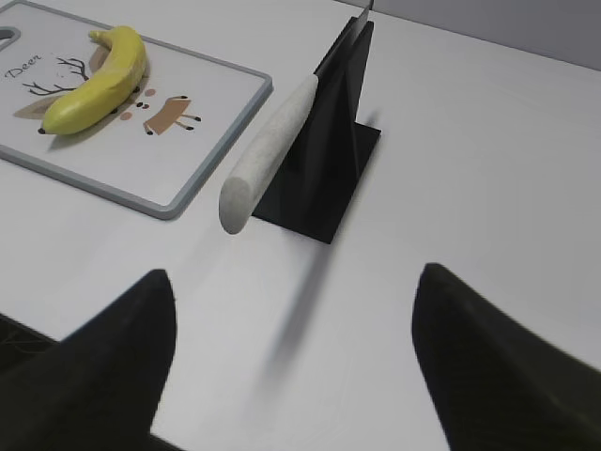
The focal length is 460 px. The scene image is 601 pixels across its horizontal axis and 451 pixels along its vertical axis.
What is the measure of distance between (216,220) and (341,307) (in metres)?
0.14

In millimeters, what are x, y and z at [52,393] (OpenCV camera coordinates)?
(-37, 28, 69)

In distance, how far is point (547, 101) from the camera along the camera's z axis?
0.55 m

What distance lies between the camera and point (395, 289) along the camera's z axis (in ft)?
1.24

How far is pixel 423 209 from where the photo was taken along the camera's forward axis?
43.2 centimetres

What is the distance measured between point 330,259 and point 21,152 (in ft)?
1.01

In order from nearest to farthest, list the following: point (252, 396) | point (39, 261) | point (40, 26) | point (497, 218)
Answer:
point (252, 396) → point (39, 261) → point (497, 218) → point (40, 26)

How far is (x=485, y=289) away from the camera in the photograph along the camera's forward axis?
384mm

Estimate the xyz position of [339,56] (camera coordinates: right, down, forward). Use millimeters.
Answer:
(29, -118, 361)

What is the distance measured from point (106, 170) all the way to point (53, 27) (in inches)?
10.22

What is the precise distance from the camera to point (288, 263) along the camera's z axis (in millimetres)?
387

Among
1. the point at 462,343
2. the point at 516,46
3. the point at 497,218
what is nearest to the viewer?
the point at 462,343

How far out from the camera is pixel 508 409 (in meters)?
0.08

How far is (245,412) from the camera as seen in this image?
0.31 metres

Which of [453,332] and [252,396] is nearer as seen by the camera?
[453,332]

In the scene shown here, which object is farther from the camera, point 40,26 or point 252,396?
point 40,26

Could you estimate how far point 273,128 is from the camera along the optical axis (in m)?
0.27

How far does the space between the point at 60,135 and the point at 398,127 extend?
34.5cm

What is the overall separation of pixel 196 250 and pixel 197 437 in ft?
0.47

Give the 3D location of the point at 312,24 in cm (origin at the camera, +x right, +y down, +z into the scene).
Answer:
(1.3, -24.3, 61.5)

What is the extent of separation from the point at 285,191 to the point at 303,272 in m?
0.07

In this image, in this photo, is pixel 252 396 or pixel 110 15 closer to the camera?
pixel 252 396

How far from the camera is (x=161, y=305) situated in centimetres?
10.6
